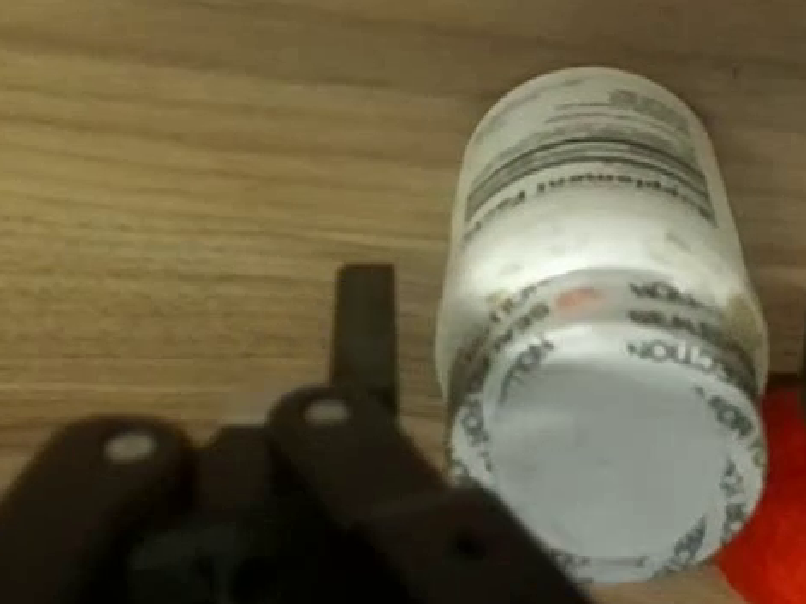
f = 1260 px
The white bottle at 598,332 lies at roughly 14.9 cm from the camera.
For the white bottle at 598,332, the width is 4.3 cm.
